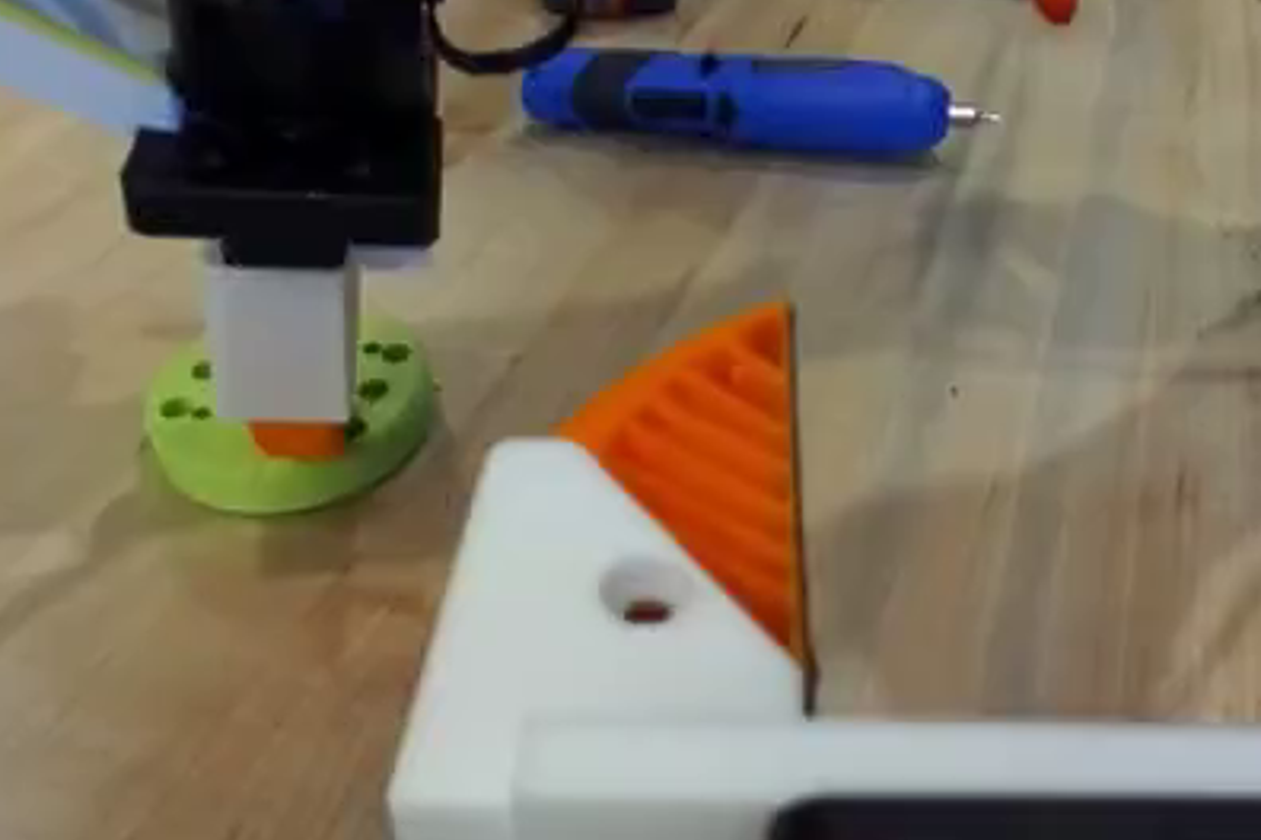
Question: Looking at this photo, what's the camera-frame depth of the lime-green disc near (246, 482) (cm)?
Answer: 35.3 centimetres

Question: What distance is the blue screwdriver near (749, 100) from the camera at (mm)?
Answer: 540 millimetres

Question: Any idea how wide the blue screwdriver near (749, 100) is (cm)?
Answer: 4.2 centimetres

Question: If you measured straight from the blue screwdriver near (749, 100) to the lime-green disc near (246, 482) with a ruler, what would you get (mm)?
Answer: 281 millimetres

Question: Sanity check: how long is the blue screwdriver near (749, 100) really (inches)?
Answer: 9.3 inches

